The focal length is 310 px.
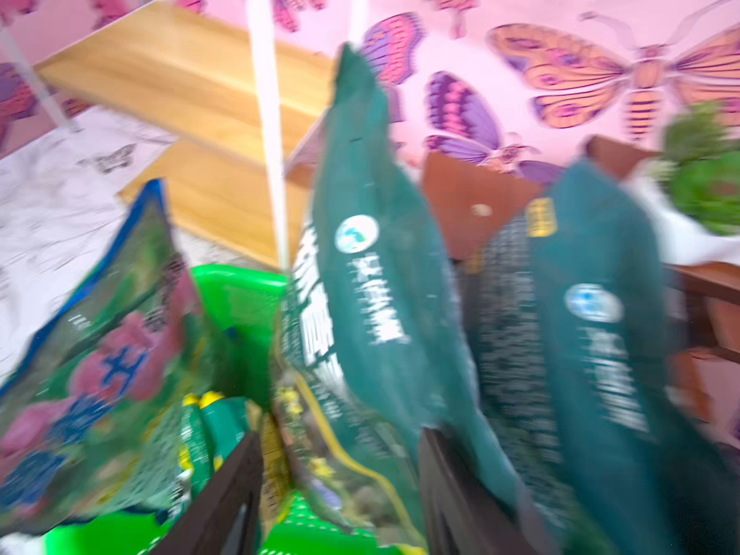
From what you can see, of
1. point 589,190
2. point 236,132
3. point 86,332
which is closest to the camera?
point 86,332

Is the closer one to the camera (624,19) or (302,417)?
(302,417)

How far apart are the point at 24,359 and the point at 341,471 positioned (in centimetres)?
15.4

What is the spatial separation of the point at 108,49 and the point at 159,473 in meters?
0.41

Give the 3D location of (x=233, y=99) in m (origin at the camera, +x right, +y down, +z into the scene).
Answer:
(-0.146, -0.177, 0.317)

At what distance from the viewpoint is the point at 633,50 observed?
437mm

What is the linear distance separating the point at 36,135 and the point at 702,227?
95.0cm

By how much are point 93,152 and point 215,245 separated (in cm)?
30.0

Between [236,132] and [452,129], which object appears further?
[452,129]

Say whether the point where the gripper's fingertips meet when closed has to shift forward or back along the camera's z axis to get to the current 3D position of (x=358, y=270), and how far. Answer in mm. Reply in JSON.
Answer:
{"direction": "forward", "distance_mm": 23}

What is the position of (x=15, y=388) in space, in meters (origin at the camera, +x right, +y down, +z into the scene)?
(-0.152, 0.044, 0.121)

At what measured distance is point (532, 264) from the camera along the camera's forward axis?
173 millimetres

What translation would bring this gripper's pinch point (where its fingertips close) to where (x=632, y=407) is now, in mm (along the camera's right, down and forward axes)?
(104, -4, 29)

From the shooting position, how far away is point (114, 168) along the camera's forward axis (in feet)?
1.65

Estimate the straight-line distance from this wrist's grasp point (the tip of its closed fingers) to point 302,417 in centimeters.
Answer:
8.9

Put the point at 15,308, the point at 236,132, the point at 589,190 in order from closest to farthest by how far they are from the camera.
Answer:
the point at 589,190 < the point at 236,132 < the point at 15,308

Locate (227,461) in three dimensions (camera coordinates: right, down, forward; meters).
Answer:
(-0.035, 0.042, 0.074)

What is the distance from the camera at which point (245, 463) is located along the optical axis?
7.6cm

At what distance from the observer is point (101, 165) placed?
1.638ft

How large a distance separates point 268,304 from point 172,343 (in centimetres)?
16.8

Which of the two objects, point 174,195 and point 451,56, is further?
point 451,56

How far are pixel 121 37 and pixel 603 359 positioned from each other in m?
0.53

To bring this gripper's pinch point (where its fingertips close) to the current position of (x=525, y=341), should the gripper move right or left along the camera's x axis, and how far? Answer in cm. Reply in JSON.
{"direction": "right", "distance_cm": 8.1}

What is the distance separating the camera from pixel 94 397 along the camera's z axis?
0.519 feet

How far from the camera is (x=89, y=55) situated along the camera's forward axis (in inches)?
12.36

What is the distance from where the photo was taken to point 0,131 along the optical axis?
0.49 meters

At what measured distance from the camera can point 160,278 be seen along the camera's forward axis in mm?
190
